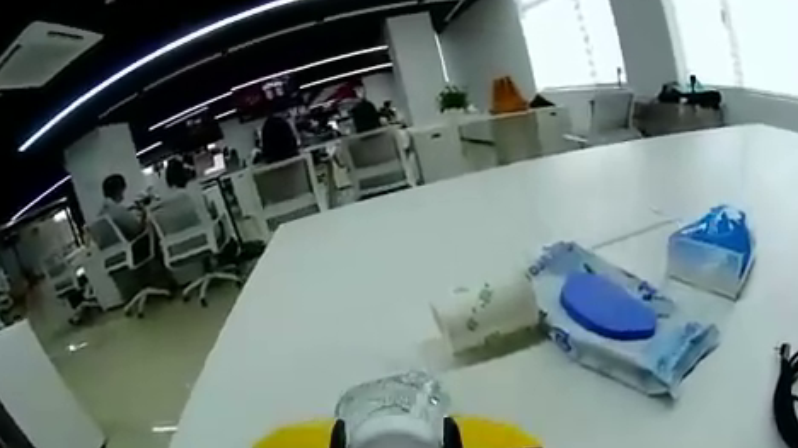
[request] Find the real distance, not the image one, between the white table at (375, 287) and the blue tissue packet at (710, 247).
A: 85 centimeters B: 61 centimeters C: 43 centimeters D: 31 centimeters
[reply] C: 43 centimeters
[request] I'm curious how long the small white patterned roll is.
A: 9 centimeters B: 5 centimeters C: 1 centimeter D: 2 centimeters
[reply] A: 9 centimeters
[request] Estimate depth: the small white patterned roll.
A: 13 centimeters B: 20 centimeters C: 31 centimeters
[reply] C: 31 centimeters
